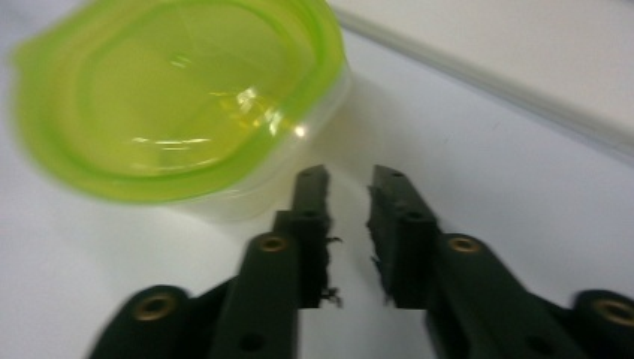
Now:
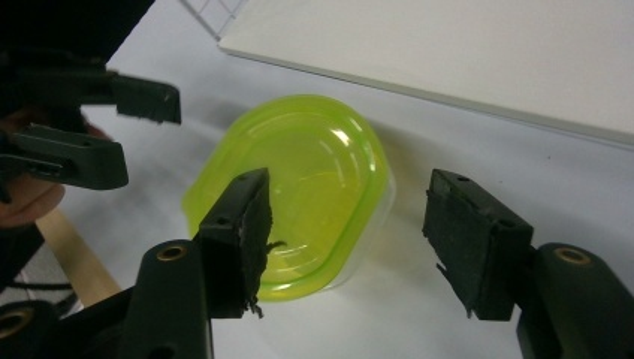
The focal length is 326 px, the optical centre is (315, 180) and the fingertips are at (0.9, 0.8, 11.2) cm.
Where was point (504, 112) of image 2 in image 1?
[462, 71]
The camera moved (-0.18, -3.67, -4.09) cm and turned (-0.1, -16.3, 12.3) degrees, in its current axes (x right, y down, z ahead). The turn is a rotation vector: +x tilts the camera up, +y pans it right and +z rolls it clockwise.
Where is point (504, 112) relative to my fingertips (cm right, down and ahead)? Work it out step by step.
Match in image 1: (462, 71)
Lens distortion: small
Without the rotation = (462, 71) rotated by (0.1, 16.3, -12.3) degrees = (559, 5)
Disparity in y = 5 - 112 = -107 px
Pixels from centre = 5 - 180 = -175 px
Depth = (focal length × move down - pixels from centre × move ahead) / disparity = (326 × (-3.67) - (-175) × (-4.09)) / (-107) = (-1196.42 - 715.75) / (-107) = -1912.17 / (-107) = 17.9 cm
Right of the camera = (x - centre x) × depth / focal length = (504 - 315) × 17.9 / 326 = 10.4 cm
Down from the camera = (y - centre y) × depth / focal length = (112 - 180) × 17.9 / 326 = -3.7 cm
Offset = (right, down, depth) - fingertips = (10.4, -3.7, 17.9) - (0.9, 0.8, 11.2) = (9.5, -4.5, 6.7) cm
Would closing now pinch that exact spot? no
